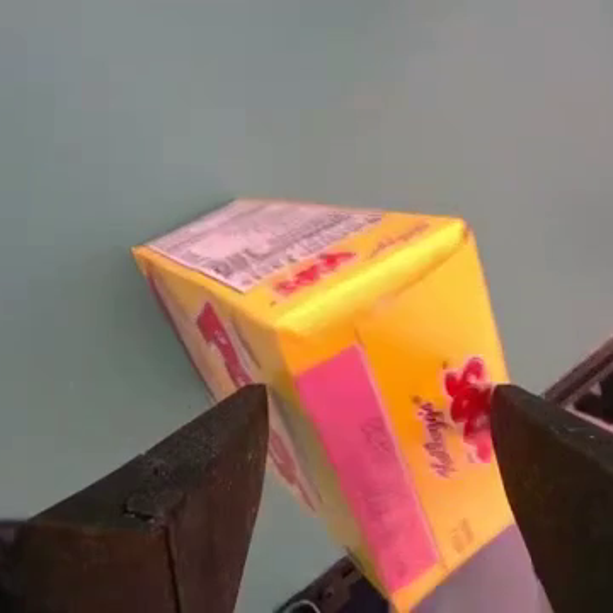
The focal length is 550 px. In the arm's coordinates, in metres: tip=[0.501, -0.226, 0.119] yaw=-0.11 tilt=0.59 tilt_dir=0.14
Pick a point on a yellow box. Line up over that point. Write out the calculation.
Yellow box: at (324, 298)
Spot straight below the gripper: (382, 408)
Error right in the image ≈ -0.016 m
Error up in the image ≈ 0.024 m
Image right, in the arm's axes = (cos(yaw), sin(yaw)) = (cos(-0.11), sin(-0.11)) = (0.994, -0.110)
Image up, in the arm's axes = (-sin(yaw), cos(yaw)) = (0.110, 0.994)
Move = error right · image right + error up · image up = -0.016 · (0.994, -0.110) + 0.024 · (0.110, 0.994) = (-0.013, 0.026) m
Goal = tip + move = (0.501, -0.226) + (-0.013, 0.026) = (0.488, -0.200) m
Distance to move = √((-0.013)² + 0.026²) = 0.029 m
Lined up already (within 0.02 m)? 0.029 ≥ 0.02, so no
